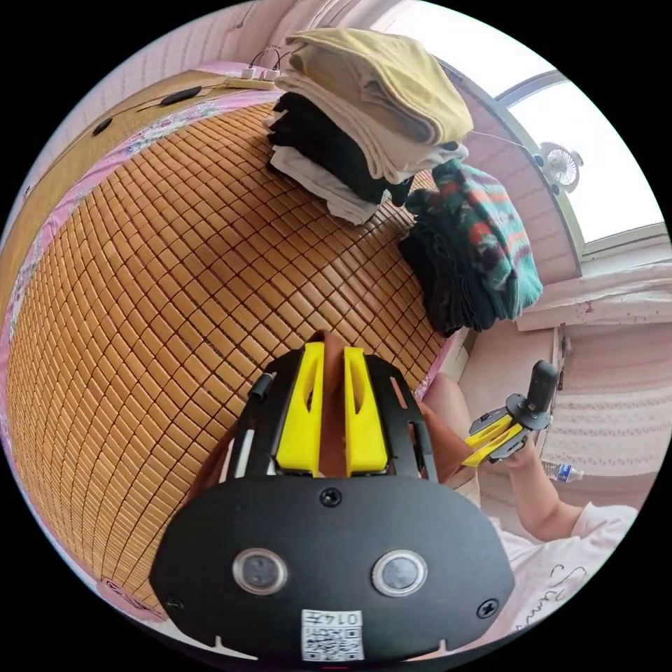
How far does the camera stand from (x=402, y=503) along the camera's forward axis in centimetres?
4.3
